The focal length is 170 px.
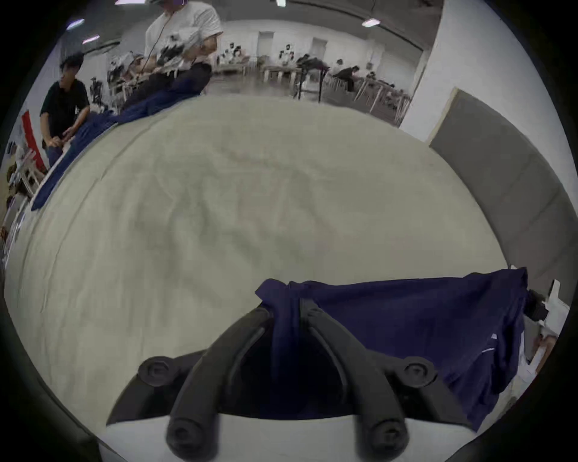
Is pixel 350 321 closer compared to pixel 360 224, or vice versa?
pixel 350 321

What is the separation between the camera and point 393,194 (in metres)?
0.241

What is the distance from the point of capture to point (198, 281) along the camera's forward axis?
0.409 ft

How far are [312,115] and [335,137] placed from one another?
144 mm

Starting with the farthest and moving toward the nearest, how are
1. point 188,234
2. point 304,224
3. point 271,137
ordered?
point 271,137 > point 304,224 > point 188,234

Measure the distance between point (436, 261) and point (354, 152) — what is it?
9.48 inches

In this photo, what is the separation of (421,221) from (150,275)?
354 mm

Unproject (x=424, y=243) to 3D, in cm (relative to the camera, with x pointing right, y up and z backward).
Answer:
(19.0, -1.7, -19.3)

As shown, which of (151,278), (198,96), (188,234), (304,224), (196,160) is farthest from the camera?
(198,96)

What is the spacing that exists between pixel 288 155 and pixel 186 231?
0.595 ft

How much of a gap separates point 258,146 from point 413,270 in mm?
280

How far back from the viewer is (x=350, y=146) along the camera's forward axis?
312 mm

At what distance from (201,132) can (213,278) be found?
286mm

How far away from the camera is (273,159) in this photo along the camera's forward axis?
0.232m

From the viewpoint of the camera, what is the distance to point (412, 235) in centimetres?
19.6

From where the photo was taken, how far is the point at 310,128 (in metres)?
0.330

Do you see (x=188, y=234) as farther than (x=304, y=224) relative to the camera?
No

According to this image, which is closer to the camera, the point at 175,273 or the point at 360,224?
the point at 175,273

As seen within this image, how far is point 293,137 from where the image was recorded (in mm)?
287

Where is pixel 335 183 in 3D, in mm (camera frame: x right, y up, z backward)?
(64, 66, -224)

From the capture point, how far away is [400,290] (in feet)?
0.484

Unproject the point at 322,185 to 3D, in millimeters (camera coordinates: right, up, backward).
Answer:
(44, 60, -216)

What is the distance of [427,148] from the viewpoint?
556 millimetres
